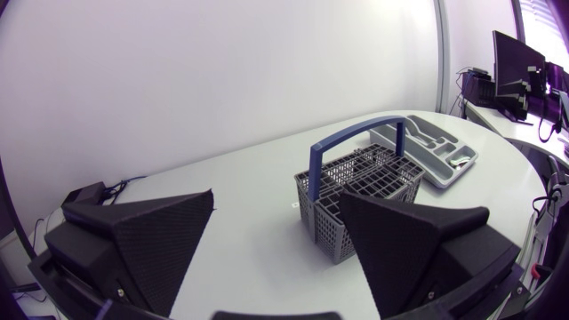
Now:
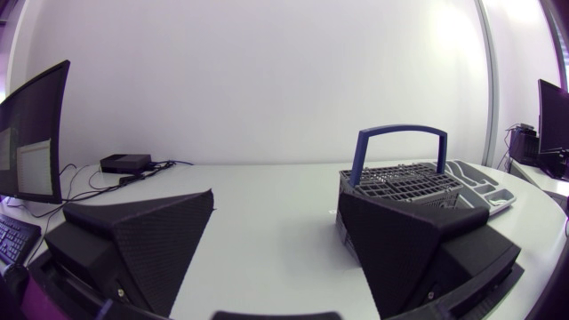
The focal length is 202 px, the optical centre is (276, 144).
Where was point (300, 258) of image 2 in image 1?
[279, 268]
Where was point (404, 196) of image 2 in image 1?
hidden
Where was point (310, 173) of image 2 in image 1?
[263, 158]
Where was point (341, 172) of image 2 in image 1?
[297, 178]
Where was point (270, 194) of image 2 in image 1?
[230, 196]
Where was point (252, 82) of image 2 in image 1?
[181, 76]
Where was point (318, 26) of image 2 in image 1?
out of view
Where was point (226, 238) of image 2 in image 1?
[206, 264]
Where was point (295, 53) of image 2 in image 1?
[221, 33]
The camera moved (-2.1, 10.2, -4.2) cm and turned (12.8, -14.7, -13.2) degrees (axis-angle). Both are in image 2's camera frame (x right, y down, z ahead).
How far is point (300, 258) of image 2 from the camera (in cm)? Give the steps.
Match in image 1: (279, 268)
Lens distortion: too large to triangulate
Depth by eye ≈ 29.7 cm
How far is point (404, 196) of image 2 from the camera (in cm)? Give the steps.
Match in image 1: hidden, so can't triangulate
Depth by eye ≈ 24.8 cm
